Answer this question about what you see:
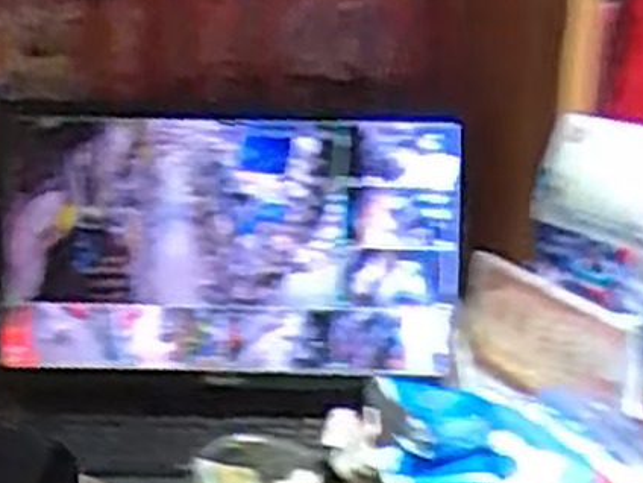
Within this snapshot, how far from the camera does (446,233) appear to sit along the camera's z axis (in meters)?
1.26

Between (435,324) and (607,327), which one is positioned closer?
(607,327)

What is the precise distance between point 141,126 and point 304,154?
17.5cm

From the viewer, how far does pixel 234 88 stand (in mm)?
1516

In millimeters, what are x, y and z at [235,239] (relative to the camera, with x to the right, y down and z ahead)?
(-91, -2, 1269)

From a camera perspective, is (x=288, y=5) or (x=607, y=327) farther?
(x=288, y=5)

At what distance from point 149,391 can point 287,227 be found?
0.735 feet

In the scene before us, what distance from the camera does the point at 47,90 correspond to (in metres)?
1.33

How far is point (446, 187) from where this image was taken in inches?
49.52

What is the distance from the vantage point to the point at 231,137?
1.23m

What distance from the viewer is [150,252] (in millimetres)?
1279

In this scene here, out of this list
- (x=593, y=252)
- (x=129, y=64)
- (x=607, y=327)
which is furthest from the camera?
(x=129, y=64)

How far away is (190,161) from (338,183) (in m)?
0.16

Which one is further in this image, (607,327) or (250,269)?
(250,269)

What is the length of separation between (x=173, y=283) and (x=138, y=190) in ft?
0.35

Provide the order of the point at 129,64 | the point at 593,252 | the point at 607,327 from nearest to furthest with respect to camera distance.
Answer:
the point at 607,327
the point at 593,252
the point at 129,64

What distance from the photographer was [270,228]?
50.09 inches

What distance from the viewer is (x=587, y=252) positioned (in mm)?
1081

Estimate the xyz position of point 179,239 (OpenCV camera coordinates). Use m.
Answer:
(-0.150, -0.002, 1.273)

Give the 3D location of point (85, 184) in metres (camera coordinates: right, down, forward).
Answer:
(-0.257, -0.062, 1.303)

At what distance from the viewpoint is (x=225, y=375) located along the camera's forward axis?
4.142 feet

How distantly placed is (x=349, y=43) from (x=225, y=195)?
0.24m

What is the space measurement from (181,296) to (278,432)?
18.9 centimetres
